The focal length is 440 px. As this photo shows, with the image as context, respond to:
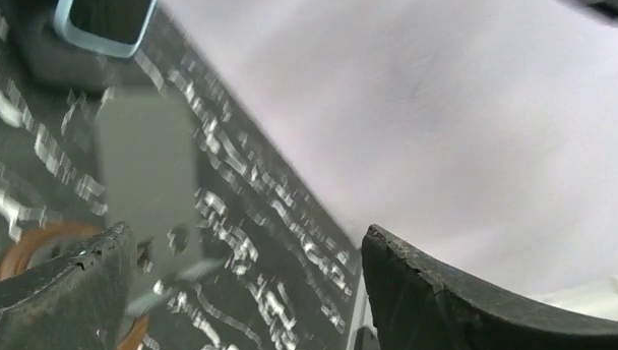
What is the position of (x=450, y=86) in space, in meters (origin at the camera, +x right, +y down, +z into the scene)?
(0.177, -0.111, 0.583)

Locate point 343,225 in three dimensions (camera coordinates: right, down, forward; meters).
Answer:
(0.048, 0.074, 0.659)

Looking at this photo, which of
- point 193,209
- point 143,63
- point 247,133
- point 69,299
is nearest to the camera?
point 69,299

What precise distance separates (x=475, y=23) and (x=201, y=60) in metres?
0.348

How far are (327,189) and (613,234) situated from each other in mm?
374

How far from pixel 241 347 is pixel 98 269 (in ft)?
0.829

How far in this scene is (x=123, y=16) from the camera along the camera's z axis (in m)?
0.327

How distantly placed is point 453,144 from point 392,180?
3.64 inches

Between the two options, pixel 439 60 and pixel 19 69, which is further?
pixel 439 60

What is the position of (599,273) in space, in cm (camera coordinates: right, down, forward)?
(38.9, 13.3, 63.7)

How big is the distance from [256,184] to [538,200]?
37.9cm

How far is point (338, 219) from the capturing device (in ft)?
2.154

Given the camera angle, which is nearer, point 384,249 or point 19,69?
point 384,249

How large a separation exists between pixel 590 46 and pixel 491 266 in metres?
0.308

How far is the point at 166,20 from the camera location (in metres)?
0.569

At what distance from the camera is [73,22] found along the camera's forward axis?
29.3 cm

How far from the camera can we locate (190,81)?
52.3 cm

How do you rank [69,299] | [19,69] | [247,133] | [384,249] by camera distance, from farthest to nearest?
1. [247,133]
2. [19,69]
3. [384,249]
4. [69,299]

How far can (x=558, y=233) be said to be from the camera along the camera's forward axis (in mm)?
629

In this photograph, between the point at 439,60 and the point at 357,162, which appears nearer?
the point at 439,60

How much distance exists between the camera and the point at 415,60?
579 mm

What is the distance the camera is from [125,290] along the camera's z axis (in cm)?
13.2

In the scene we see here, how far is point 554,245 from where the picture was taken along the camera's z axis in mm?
636
